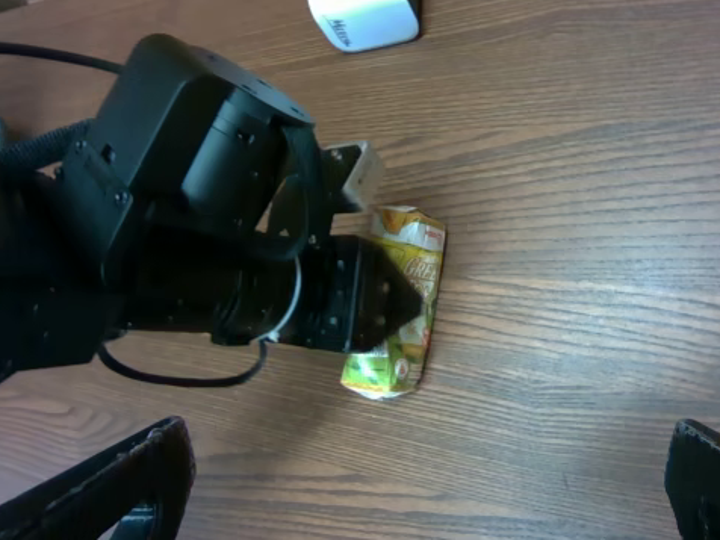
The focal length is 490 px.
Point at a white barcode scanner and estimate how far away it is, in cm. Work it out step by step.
Position in the image: (365, 23)
Edge pixels: (318, 24), (418, 24)
Size in the image = 418 − 318 = 100 px
True size ≈ 8.9 cm
Depth = focal length × true size / size in the image = 490 × 8.9 / 100 = 43.6 cm
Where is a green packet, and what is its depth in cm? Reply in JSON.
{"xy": [381, 371], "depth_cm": 34.1}
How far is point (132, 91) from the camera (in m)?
0.175
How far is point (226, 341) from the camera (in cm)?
24.9
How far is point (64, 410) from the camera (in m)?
0.535
